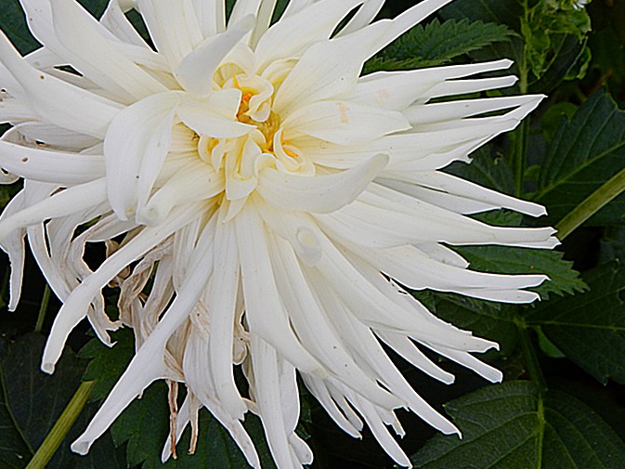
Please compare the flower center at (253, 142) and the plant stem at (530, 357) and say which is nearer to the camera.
flower center
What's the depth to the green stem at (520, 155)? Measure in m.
0.393
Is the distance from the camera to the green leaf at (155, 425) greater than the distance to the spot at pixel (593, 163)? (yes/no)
no
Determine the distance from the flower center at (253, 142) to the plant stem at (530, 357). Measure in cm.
15.5
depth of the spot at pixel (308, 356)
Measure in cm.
27.4
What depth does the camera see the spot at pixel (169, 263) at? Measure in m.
0.296
